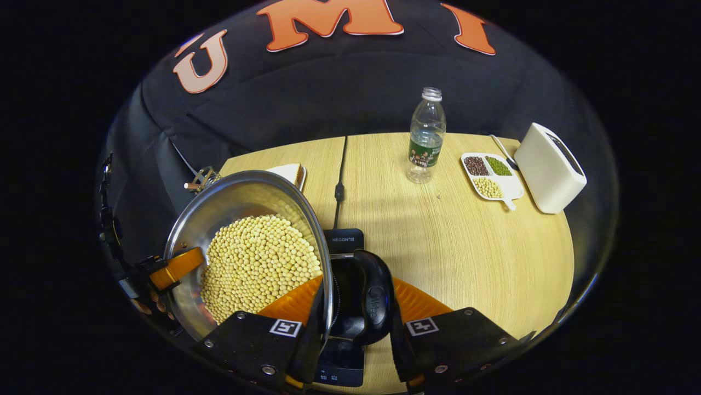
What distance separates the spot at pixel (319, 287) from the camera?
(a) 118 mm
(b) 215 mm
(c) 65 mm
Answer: (a)
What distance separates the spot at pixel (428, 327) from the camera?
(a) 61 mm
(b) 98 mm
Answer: (a)
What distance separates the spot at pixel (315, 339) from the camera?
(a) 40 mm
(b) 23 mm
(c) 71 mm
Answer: (c)
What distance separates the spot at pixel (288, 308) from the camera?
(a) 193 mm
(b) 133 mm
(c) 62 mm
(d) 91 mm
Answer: (d)
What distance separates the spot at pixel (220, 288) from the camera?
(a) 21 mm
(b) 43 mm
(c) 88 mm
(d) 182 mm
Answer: (d)
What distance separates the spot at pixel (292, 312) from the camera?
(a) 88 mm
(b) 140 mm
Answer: (a)
